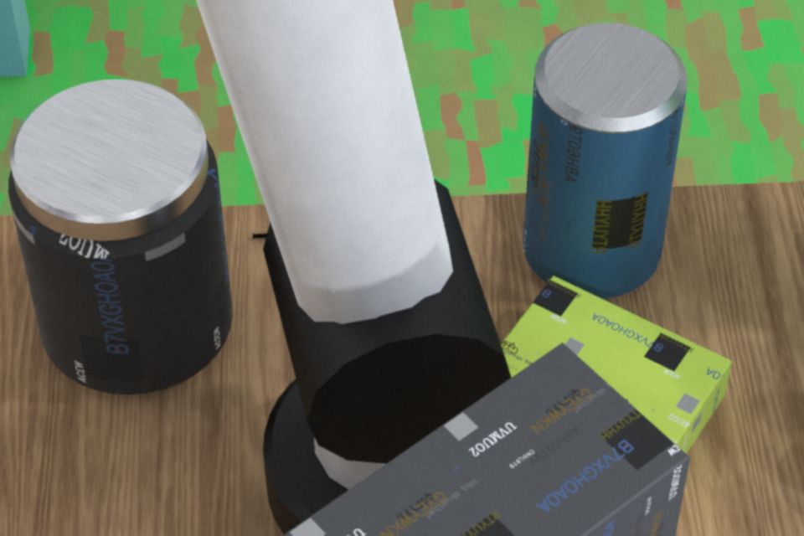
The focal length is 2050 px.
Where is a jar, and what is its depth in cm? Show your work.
Position in the image: (121, 235)
Edge pixels: (102, 81), (135, 394)
Size in pixels = √((135 − 102)² + (394 − 81)²) = 315 px
True size ≈ 14.1 cm
Depth = focal length × true size ÷ size in pixels = 2050 × 14.1 ÷ 315 = 91.8 cm
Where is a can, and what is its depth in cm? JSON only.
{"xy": [602, 157], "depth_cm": 87.7}
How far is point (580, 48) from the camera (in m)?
0.891
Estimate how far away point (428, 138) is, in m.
2.313
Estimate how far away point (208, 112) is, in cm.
233.9
